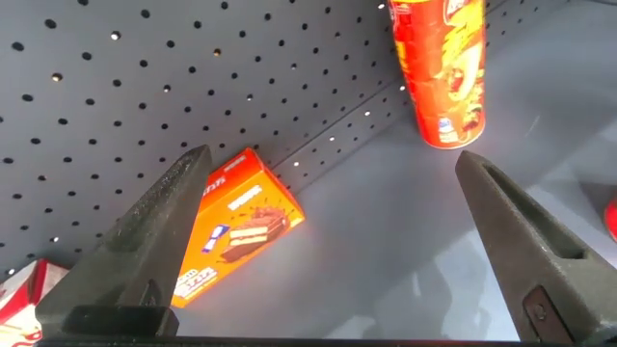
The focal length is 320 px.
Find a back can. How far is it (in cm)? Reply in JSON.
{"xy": [439, 67], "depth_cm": 25.9}
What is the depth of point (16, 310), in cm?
24.4
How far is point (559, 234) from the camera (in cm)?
8.1
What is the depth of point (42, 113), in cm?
22.1
